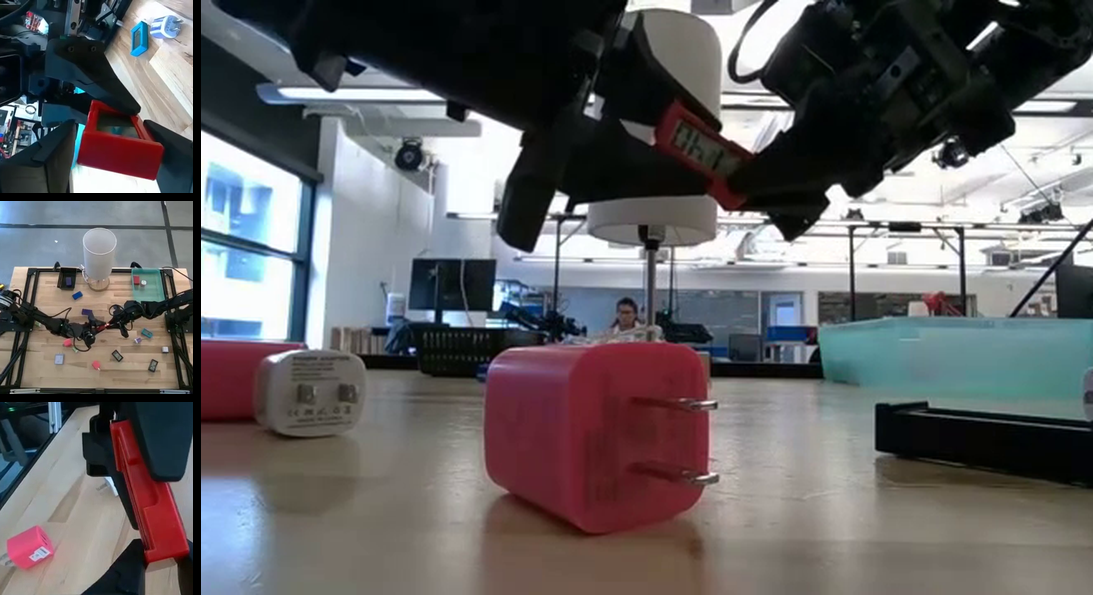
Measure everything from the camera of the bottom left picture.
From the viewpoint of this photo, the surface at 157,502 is 3.3 inches away.
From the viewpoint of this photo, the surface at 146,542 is 3.2 inches away.
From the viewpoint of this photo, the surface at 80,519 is 12.6 inches away.
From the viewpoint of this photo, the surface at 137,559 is 3.1 inches away.
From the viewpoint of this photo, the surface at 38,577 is 11.0 inches away.
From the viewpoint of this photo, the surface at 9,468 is 93.7 inches away.
